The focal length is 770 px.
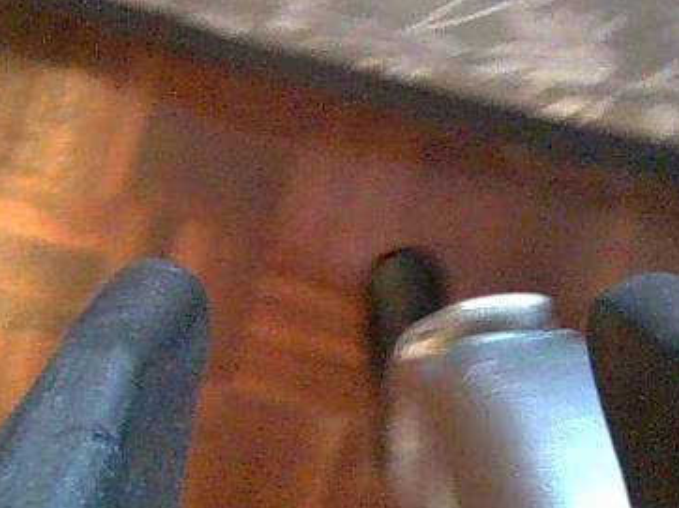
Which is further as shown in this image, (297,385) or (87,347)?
(297,385)

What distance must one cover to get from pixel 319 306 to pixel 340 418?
0.343 feet

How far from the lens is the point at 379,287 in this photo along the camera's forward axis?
645mm

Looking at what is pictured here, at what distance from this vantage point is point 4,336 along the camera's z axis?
68.8 cm

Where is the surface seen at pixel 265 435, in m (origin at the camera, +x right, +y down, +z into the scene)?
(-0.068, 0.166, 0.689)

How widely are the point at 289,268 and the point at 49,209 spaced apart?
222mm

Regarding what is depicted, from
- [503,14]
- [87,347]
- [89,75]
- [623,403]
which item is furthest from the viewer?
[89,75]

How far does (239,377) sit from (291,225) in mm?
146

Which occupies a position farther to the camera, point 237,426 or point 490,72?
point 237,426

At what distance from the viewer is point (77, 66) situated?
0.67 metres

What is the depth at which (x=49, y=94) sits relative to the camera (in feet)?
2.21

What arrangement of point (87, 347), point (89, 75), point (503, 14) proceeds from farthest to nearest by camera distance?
point (89, 75) > point (503, 14) > point (87, 347)

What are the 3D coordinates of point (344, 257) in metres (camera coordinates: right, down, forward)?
(0.003, 0.004, 0.677)

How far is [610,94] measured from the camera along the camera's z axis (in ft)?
1.24

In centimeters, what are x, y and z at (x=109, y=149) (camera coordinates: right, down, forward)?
(-20.5, -9.3, 67.6)

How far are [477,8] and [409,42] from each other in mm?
44

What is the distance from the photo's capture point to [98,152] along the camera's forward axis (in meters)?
0.68

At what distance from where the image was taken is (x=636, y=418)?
0.09m

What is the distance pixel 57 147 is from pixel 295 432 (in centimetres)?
33.3

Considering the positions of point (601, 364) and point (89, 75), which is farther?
point (89, 75)

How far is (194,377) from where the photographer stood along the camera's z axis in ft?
0.31

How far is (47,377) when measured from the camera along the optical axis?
7.0 cm
